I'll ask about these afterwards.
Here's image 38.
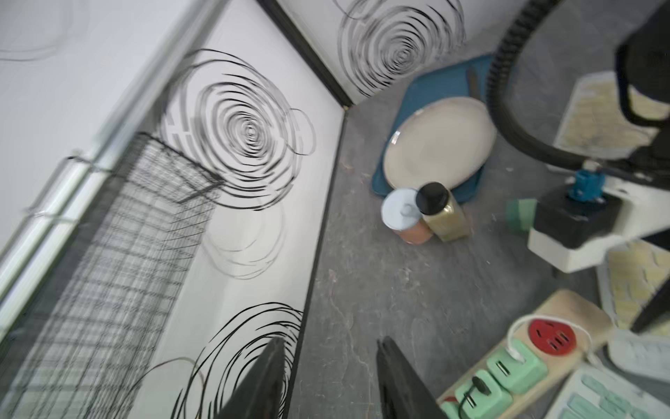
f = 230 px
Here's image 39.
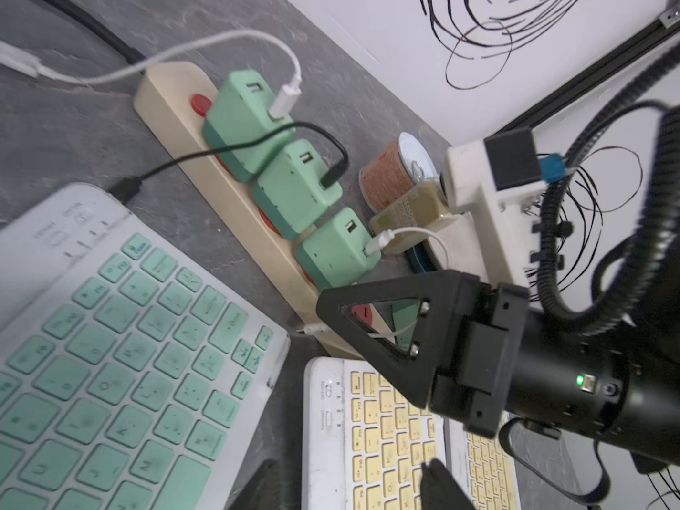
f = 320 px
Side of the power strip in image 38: right.
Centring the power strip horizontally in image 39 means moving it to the right.
